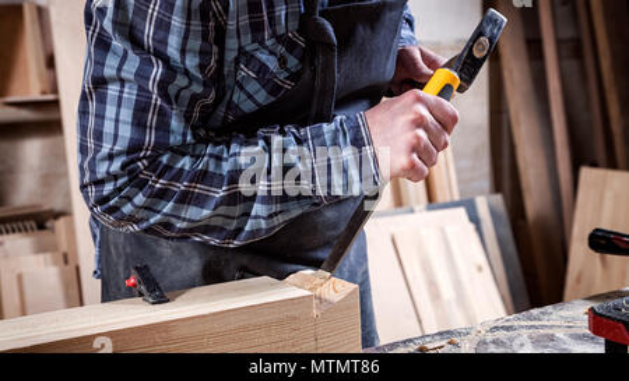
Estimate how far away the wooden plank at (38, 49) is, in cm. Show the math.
Edge pixels: (33, 2), (40, 96)
Real size ≈ 37.1 cm
Size in pixels = √((40 - 33)² + (96 - 2)²) = 94 px
Focal length ≈ 600 px
Distance = focal length × real size / size in pixels = 600 × 37.1 / 94 = 236.8 cm
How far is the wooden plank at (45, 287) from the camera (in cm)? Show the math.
Edge pixels: (21, 293), (79, 283)
Real size ≈ 22.6 cm
Size in pixels = √((79 - 21)² + (293 - 283)²) = 59 px
Distance = focal length × real size / size in pixels = 600 × 22.6 / 59 = 229.8 cm
